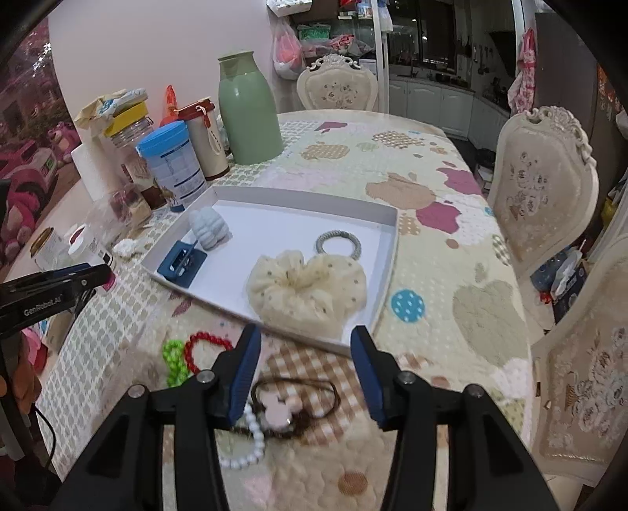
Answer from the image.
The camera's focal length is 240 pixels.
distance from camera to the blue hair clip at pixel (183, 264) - 30.5cm
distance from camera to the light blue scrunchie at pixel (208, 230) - 33.1cm
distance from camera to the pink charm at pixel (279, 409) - 18.6cm
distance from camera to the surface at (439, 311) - 23.9cm
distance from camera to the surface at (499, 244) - 28.1cm
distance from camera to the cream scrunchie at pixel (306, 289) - 24.4cm
